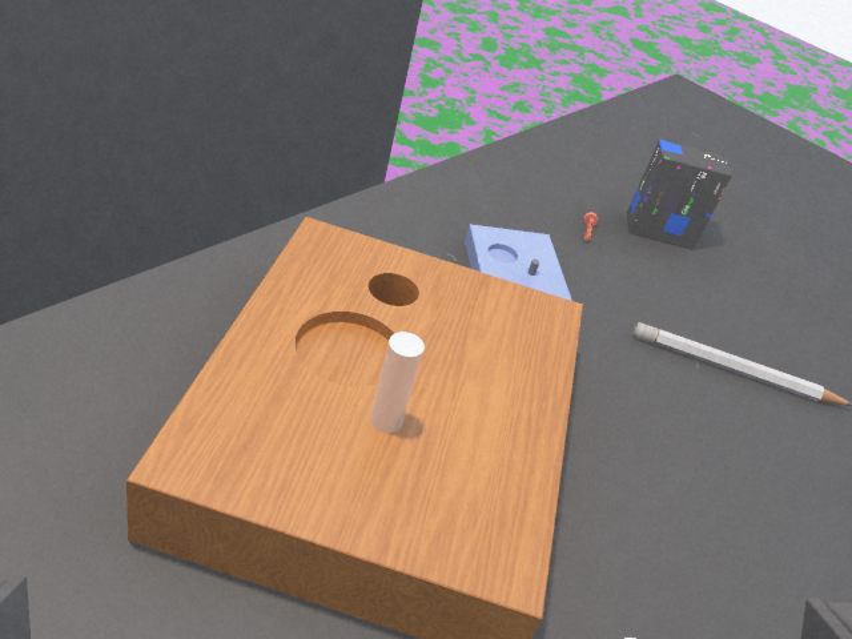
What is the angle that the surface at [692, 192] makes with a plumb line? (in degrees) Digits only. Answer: 0
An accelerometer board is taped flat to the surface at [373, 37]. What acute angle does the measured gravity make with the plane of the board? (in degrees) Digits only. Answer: 0
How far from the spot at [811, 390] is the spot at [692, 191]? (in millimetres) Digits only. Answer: 154
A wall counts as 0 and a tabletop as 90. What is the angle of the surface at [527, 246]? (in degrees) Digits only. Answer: 90
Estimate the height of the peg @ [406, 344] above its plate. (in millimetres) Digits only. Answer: 44
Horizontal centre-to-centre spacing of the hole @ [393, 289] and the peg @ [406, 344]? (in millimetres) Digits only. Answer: 89
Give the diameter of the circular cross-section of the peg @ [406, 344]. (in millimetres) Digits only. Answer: 14
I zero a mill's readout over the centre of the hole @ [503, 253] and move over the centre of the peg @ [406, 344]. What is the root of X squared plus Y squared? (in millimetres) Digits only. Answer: 187
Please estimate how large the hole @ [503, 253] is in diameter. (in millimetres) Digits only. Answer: 19
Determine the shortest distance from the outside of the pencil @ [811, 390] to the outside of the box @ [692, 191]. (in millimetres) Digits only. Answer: 109
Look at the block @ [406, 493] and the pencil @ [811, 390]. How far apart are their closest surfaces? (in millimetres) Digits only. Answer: 53
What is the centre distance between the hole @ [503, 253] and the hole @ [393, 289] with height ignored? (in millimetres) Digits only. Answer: 110
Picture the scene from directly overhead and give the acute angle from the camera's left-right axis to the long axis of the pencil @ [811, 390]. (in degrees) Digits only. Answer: 16
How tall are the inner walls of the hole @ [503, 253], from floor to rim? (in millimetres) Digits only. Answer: 4
